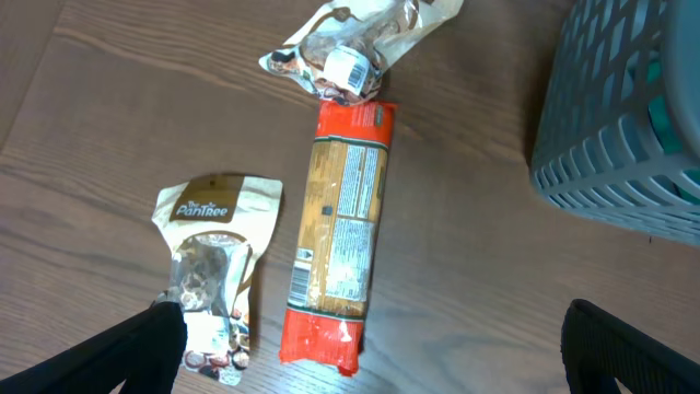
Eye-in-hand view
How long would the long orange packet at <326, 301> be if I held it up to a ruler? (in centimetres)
26.4 cm
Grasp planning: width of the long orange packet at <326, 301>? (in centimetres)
8.1 cm
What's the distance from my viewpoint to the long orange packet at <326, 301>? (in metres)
0.360 m
